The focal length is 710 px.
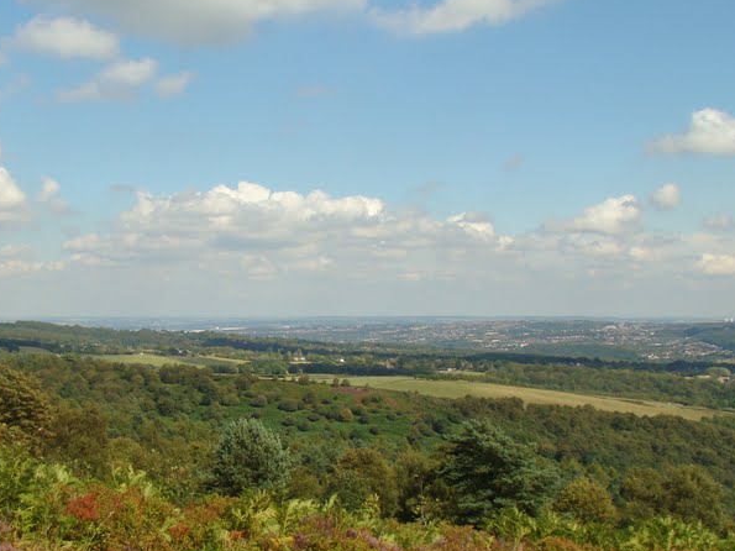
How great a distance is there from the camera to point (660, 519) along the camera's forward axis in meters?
14.8

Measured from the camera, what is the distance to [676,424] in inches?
3238

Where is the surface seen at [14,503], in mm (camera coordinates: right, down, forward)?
(-4915, 3174, 9197)

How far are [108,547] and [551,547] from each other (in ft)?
22.7

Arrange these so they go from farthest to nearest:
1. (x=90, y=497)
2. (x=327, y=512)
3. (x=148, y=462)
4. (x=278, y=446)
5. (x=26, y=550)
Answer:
(x=148, y=462) > (x=278, y=446) > (x=327, y=512) > (x=90, y=497) > (x=26, y=550)

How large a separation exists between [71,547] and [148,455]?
41.0m

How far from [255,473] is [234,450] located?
1395mm

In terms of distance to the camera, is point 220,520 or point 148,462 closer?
point 220,520

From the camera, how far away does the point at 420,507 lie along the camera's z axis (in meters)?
28.2

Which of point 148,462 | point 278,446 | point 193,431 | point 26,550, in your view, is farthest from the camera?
point 193,431

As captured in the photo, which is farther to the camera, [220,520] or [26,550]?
[220,520]

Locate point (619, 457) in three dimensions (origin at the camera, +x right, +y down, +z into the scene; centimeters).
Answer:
(2499, 1847, 7224)

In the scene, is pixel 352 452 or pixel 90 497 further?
pixel 352 452

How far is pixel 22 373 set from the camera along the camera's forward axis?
44199 mm

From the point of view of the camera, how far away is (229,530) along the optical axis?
9486 mm

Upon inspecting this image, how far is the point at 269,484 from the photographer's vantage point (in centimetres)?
2540

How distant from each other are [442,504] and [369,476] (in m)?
19.2

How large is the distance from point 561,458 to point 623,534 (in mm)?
57522

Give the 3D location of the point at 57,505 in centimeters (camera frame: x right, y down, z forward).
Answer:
(-420, 313, 902)

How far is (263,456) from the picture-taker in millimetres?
26354

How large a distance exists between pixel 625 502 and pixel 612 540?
40860 mm

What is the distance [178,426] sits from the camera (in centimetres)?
6867

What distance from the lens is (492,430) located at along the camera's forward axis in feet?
85.0
